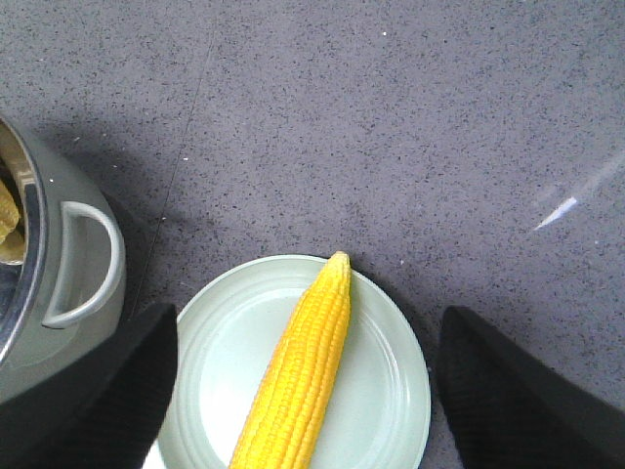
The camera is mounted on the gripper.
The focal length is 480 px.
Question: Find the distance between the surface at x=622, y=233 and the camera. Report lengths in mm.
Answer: 408 mm

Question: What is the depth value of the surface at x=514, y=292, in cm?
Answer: 39.3 cm

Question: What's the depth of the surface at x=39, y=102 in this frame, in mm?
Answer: 453 mm

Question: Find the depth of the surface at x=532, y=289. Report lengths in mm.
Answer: 394 mm

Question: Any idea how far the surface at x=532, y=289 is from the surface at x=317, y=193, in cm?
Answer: 19.3 cm

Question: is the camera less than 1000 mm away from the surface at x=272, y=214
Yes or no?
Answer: yes

